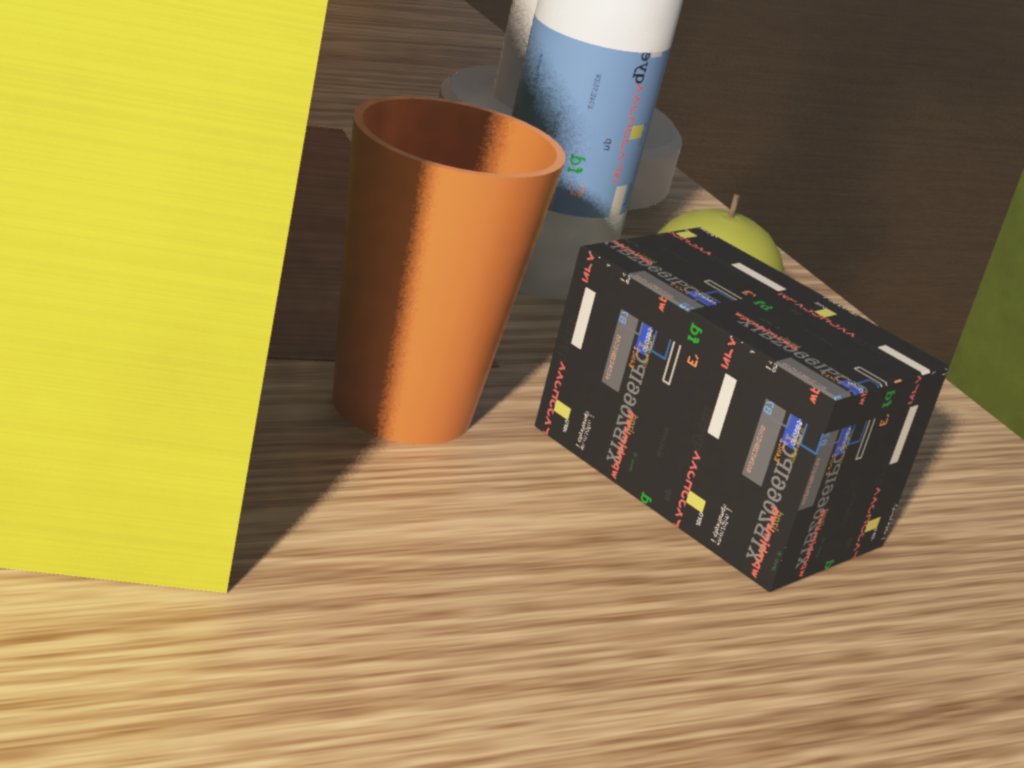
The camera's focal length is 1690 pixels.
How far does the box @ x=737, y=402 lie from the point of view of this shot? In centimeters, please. 56 centimetres
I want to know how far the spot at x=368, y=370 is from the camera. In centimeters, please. 59 centimetres
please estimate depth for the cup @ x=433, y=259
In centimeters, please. 56 centimetres
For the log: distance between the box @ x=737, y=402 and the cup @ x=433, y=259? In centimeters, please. 11 centimetres
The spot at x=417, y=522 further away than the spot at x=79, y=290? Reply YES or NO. YES
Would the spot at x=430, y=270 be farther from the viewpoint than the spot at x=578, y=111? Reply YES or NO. NO
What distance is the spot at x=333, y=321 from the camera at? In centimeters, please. 68 centimetres
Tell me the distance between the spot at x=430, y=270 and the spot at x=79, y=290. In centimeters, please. 15 centimetres
